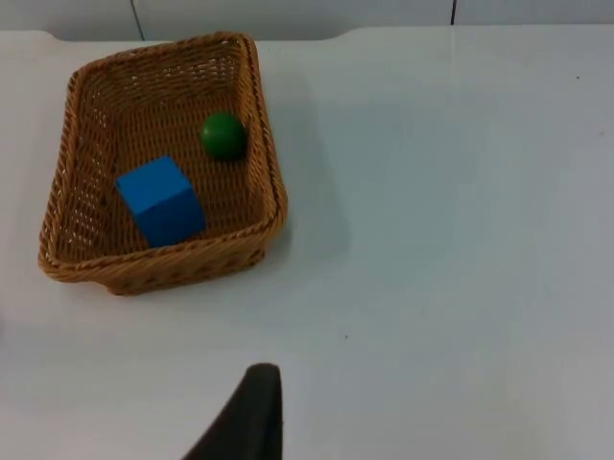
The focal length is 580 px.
Work out how far point (279, 218) is from point (160, 441).
A) 18 centimetres B) 35 centimetres
A
Measure how far point (108, 260) and point (583, 134) are from each other.
A) 25 centimetres B) 45 centimetres C) 13 centimetres
B
At what distance from the camera does point (178, 241) appear?
A) 28 centimetres B) 50 centimetres
B
Need to know if point (113, 141) is further from the camera than point (46, 49).
A) Yes B) No
B
Point (160, 441) is how far from the camera?
A) 189 centimetres B) 87 centimetres C) 40 centimetres
C
